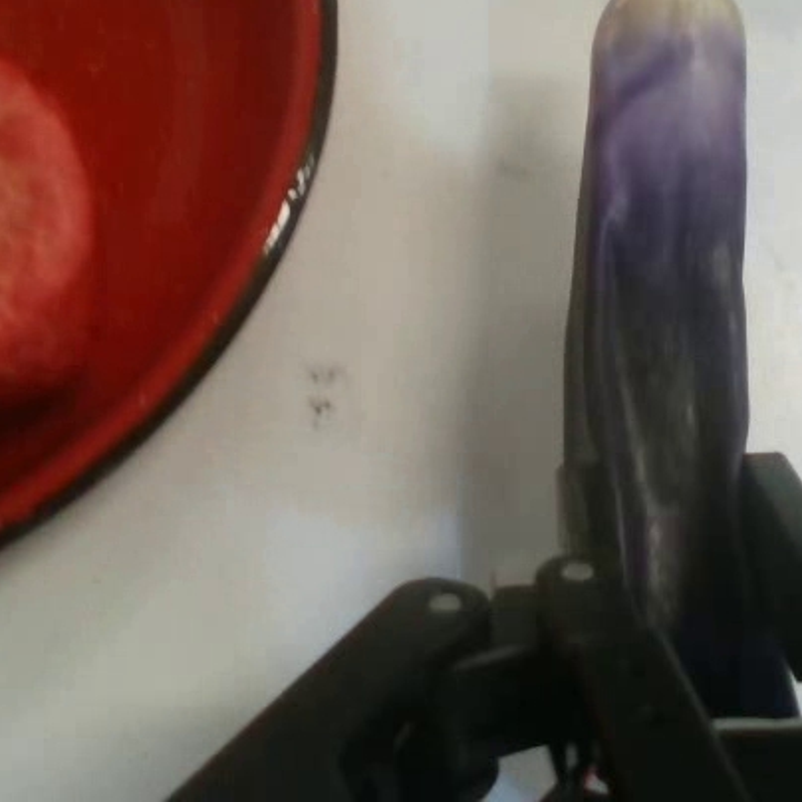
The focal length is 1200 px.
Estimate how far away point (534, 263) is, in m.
0.274
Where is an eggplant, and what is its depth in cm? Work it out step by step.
Pixel: (658, 330)
Opposite edges: (567, 311), (744, 298)
Apparent size = √((744 − 567)² + (311 − 298)²) = 177 px
Actual size ≈ 2.7 cm
Distance = focal length × actual size / apparent size = 1200 × 2.7 / 177 = 18.3 cm
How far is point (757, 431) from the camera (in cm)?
26.8
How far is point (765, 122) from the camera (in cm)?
28.8
